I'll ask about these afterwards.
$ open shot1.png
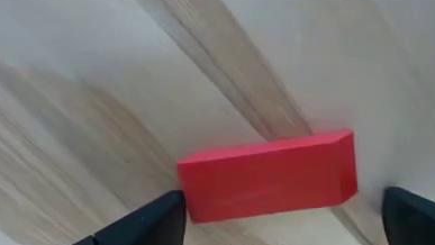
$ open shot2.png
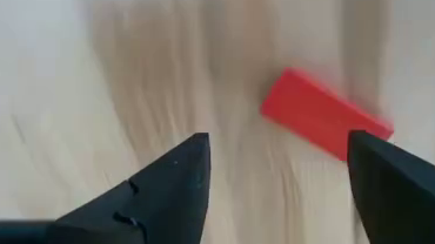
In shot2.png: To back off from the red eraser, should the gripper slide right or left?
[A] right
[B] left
[B]

